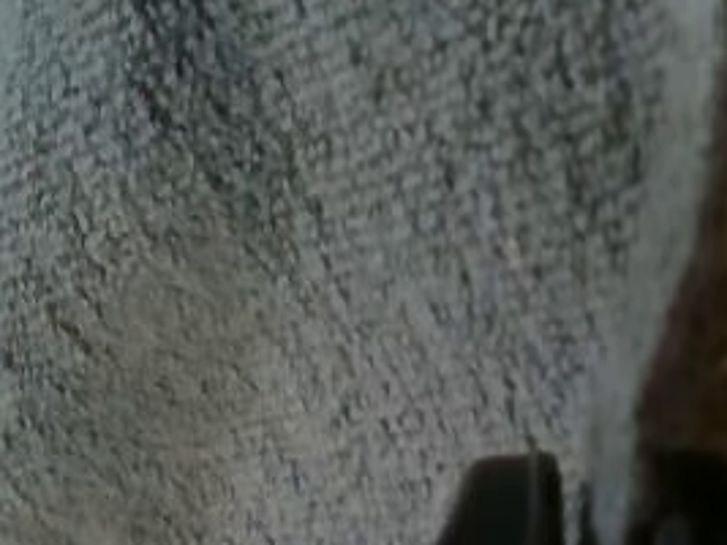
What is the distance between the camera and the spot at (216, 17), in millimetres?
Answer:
147 millimetres from the camera.
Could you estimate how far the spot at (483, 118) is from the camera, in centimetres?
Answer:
The camera is 13 centimetres from the spot at (483, 118).
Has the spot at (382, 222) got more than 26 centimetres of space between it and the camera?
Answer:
no
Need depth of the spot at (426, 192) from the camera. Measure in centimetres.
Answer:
Looks like 14 centimetres.
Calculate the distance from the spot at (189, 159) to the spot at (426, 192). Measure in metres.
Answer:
Around 0.03 metres, point to point.
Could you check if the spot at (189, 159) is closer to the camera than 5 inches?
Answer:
no
